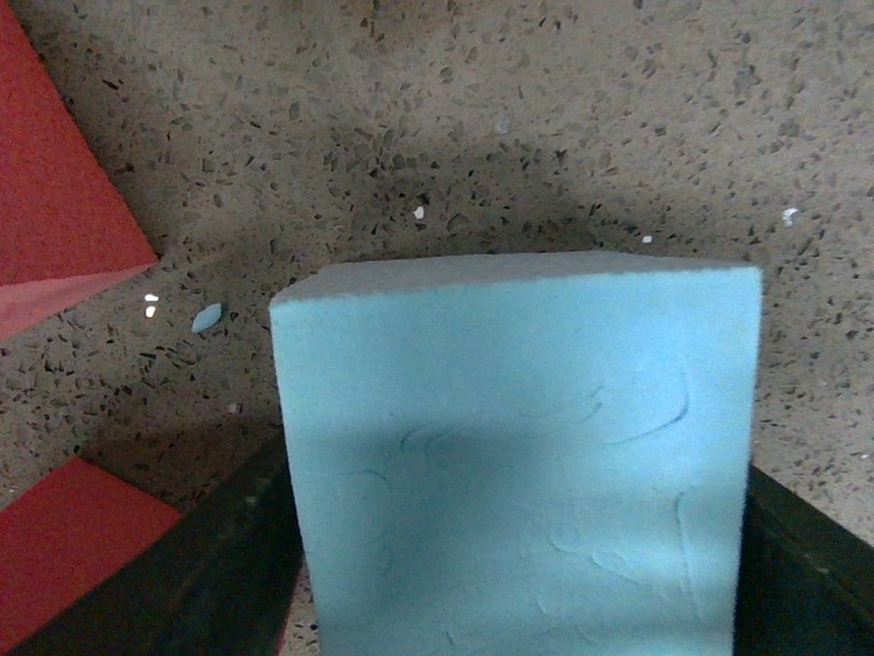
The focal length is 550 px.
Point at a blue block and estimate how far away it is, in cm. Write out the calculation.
Location: (516, 429)
Edges: (290, 453), (749, 453)
Span in pixels = 749 - 290 = 459 px
Real span: about 5.7 cm
Depth = focal length * real span / span in pixels = 550 * 5.7 / 459 = 6.8 cm
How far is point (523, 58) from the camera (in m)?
0.115
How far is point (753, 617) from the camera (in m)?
0.078
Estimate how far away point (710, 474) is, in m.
0.068
